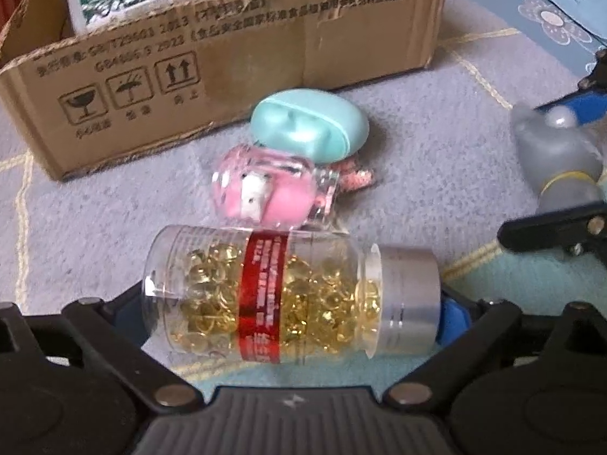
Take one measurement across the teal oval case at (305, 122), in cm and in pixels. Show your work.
Physical size: about 5.2 cm
Edge pixels: (255, 106), (365, 142)
Apparent size = sqrt((365 - 255)^2 + (142 - 106)^2) = 116 px
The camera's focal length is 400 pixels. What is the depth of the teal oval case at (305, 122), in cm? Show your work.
Depth = focal length * physical size / apparent size = 400 * 5.2 / 116 = 17.9 cm
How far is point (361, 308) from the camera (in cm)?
10.3
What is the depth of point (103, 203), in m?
0.167
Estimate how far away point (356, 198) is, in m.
0.166
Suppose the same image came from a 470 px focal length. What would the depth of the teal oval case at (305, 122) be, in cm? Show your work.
Depth = focal length * physical size / apparent size = 470 * 5.2 / 116 = 21.1 cm
